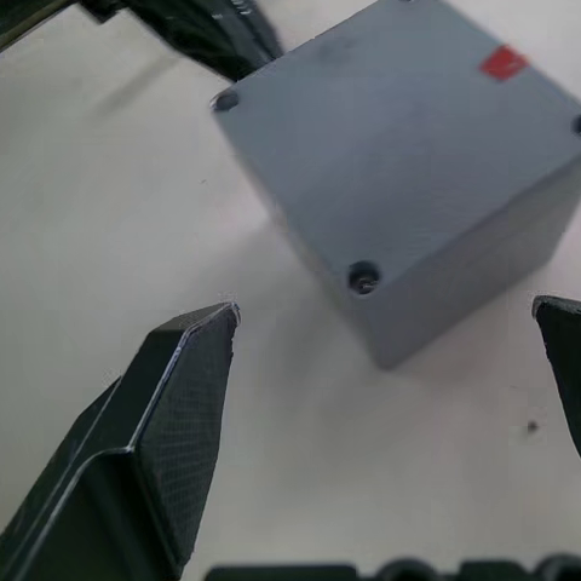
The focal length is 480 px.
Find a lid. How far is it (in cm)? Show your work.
Pixel: (391, 145)
Edge pixels: (278, 204), (515, 54)
Size in the image = √((515 - 278)² + (204 - 54)²) = 280 px
Real size ≈ 7.3 cm
Distance from the camera = focal length · real size / size in the image = 480 · 7.3 / 280 = 12.5 cm
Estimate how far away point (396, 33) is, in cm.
13.3
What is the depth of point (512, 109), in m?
0.115
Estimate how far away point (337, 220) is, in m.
0.111
